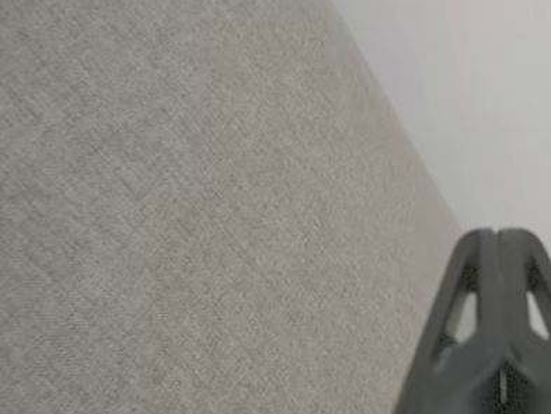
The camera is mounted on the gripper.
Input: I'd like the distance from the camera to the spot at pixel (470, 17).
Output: 554 millimeters.
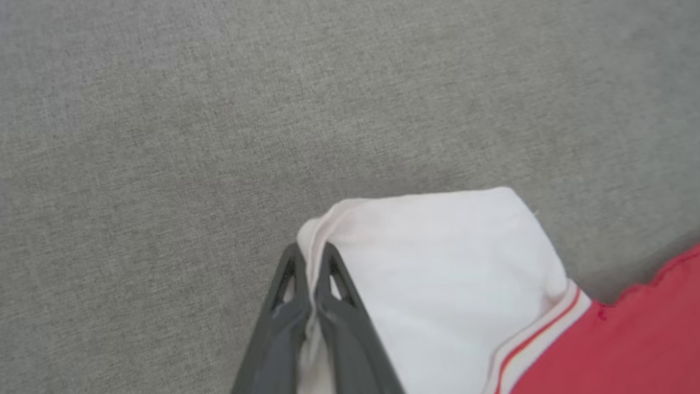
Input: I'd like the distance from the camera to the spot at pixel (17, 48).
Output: 151 millimeters.
